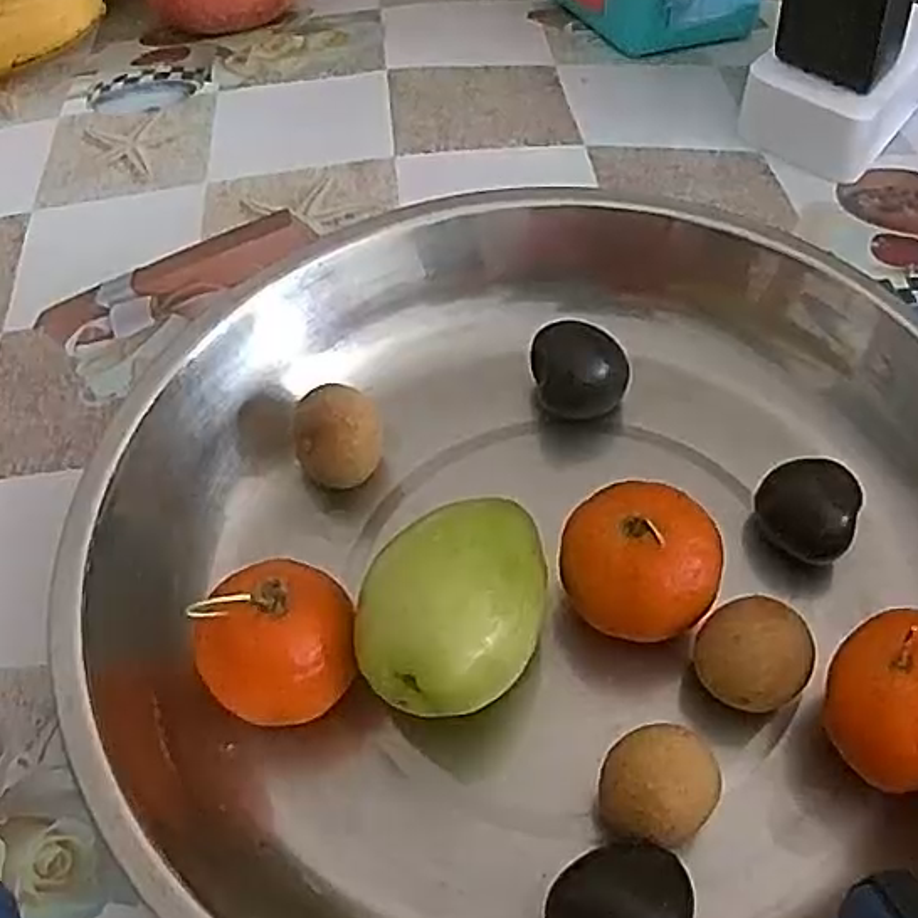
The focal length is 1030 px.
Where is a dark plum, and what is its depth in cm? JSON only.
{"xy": [616, 913], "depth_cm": 18.9}
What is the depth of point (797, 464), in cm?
24.4
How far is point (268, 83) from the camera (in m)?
0.37
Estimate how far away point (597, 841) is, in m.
0.22
